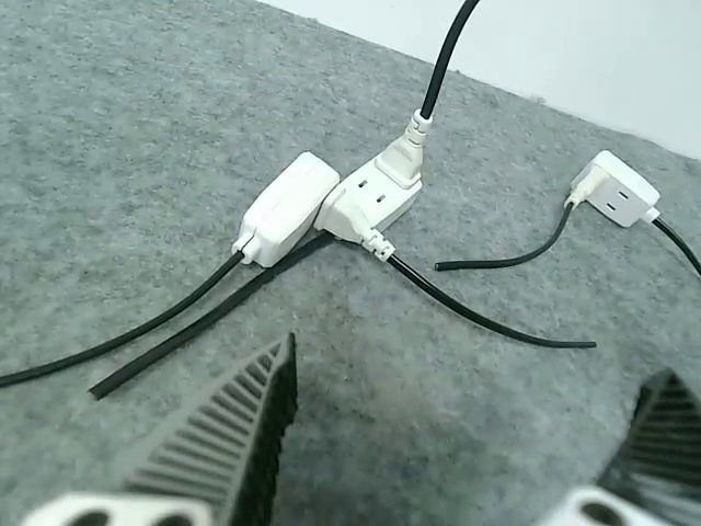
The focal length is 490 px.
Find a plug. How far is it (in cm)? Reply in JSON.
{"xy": [280, 214], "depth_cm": 20.5}
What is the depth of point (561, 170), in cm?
36.8
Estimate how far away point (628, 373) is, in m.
0.258
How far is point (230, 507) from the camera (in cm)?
7.5
